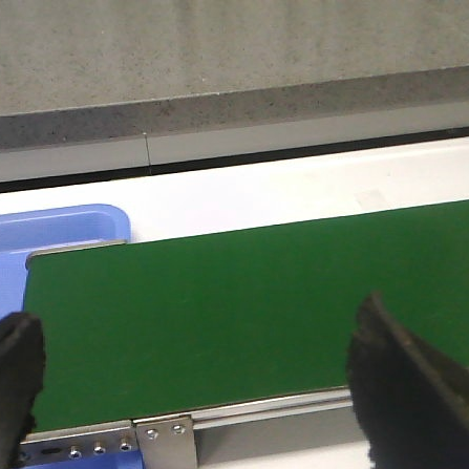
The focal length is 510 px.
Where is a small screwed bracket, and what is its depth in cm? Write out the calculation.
Pixel: (166, 441)
Endpoints: (141, 450), (195, 441)
Apparent size = √((195 − 141)² + (450 − 441)²) = 55 px
Real size ≈ 3.3 cm
Distance = focal length × real size / apparent size = 510 × 3.3 / 55 = 30.6 cm
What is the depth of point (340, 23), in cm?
65.4
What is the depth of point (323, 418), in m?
0.337
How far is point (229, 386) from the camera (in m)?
0.314
